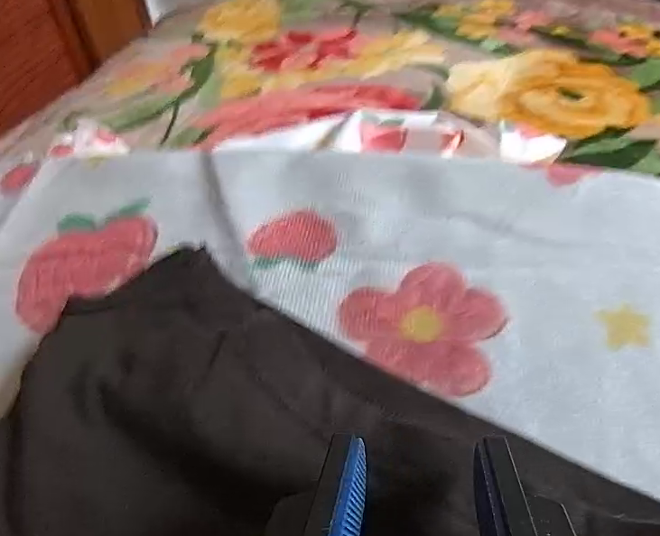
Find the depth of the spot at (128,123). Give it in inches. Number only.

34.0

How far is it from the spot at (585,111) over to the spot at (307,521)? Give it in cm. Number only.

79.4

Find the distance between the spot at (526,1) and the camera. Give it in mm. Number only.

1049

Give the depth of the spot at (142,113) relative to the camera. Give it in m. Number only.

0.879

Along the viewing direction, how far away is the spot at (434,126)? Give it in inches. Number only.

27.2

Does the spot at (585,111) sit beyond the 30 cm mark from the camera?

Yes.

